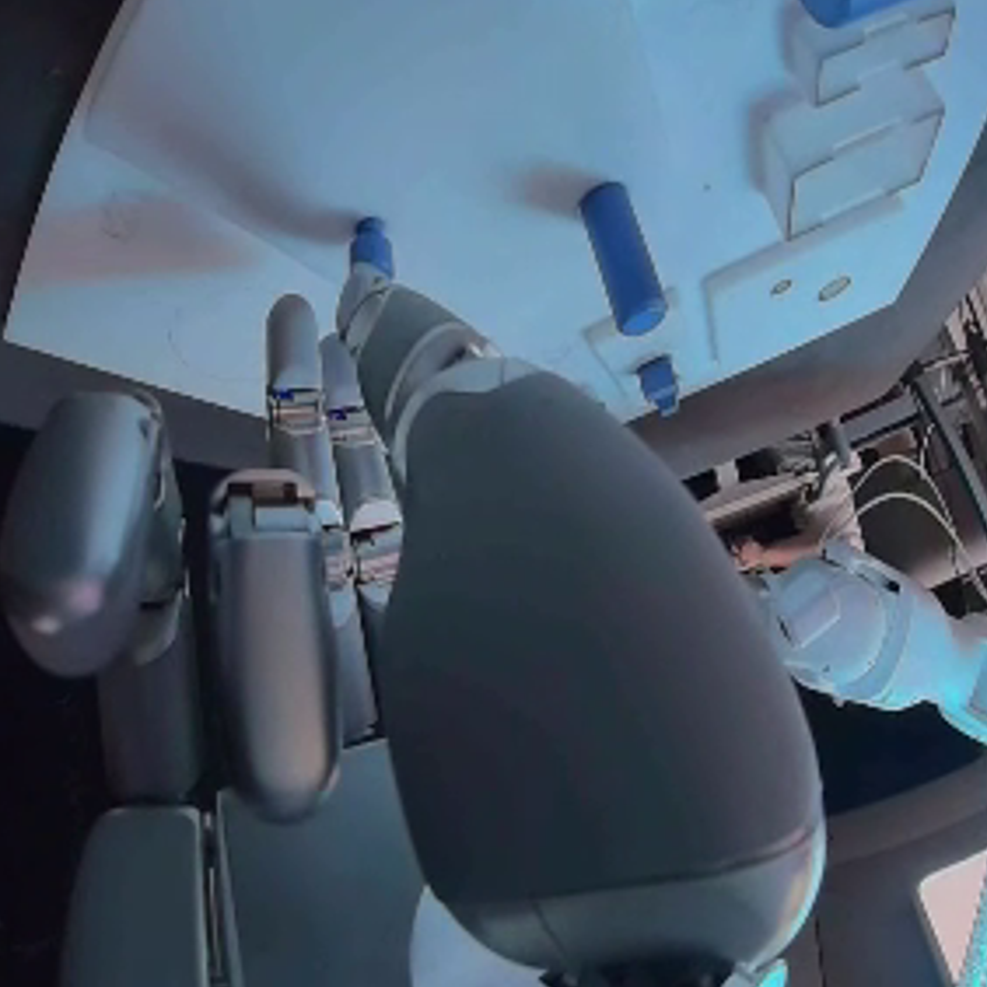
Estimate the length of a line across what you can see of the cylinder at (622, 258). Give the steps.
True span ≈ 4.0 cm
Endpoints: (598, 186), (646, 329)
Span in the image = √((646 - 598)² + (329 - 186)²) = 151 px
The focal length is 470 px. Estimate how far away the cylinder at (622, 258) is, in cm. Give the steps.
Distance = focal length × true span / span in the image = 470 × 4.0 / 151 = 12.5 cm
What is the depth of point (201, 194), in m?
0.114
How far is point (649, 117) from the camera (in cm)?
12.4
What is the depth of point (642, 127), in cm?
12.8
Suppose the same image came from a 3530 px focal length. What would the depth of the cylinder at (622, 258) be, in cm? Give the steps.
Distance = focal length × true span / span in the image = 3530 × 4.0 / 151 = 93.5 cm
